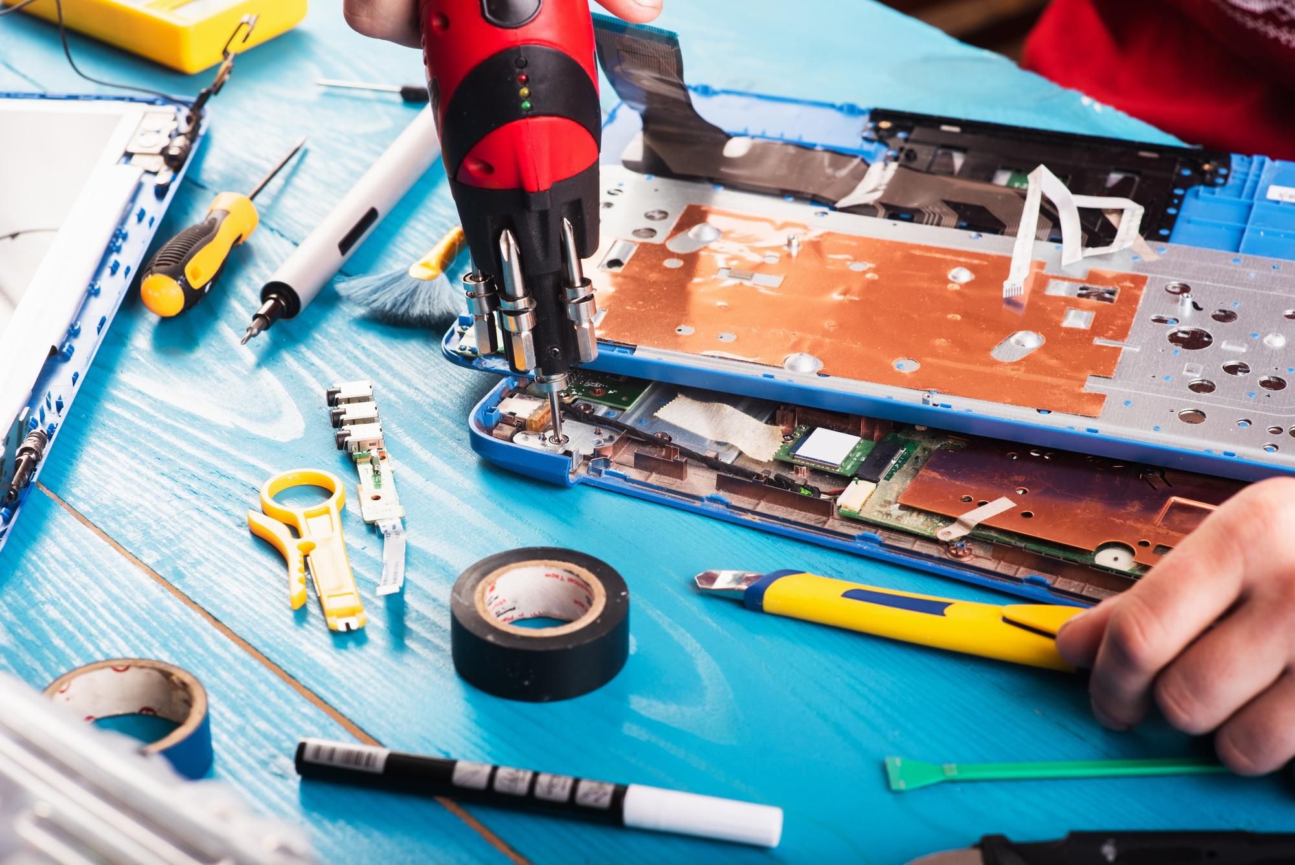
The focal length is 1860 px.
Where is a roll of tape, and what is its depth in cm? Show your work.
Pixel: (539, 648)
Opposite edges: (450, 628), (628, 621)
Size in the image = sqrt((628 - 450)^2 + (628 - 621)^2) = 178 px
True size: about 5.6 cm
Depth = focal length * true size / size in the image = 1860 * 5.6 / 178 = 58.5 cm
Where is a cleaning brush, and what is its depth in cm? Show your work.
Pixel: (412, 289)
Opposite edges: (357, 306), (465, 242)
Size in the image = sqrt((465 - 357)^2 + (306 - 242)^2) = 126 px
True size: about 5.1 cm
Depth = focal length * true size / size in the image = 1860 * 5.1 / 126 = 75.3 cm
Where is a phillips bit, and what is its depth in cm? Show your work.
Pixel: (579, 298)
Opposite edges: (564, 219), (588, 361)
Size in the image = sqrt((588 - 564)^2 + (361 - 219)^2) = 144 px
True size: about 4.8 cm
Depth = focal length * true size / size in the image = 1860 * 4.8 / 144 = 62.0 cm
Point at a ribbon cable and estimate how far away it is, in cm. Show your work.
Pixel: (1067, 227)
Opposite edges: (1011, 250), (1134, 201)
Size in the image = sqrt((1134 - 1011)^2 + (250 - 201)^2) = 132 px
True size: about 5.3 cm
Depth = focal length * true size / size in the image = 1860 * 5.3 / 132 = 74.7 cm
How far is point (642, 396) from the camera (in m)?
0.687
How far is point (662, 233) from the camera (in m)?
0.745
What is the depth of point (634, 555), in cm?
64.3
